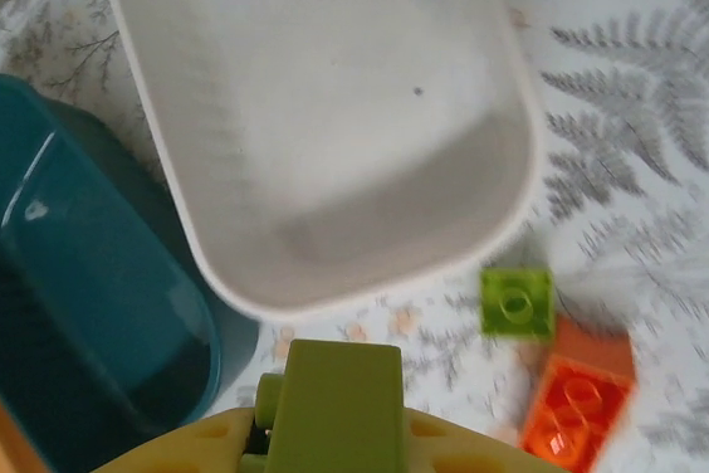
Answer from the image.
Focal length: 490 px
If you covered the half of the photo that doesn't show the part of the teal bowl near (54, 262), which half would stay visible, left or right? left
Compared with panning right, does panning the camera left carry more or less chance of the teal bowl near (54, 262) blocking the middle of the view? more
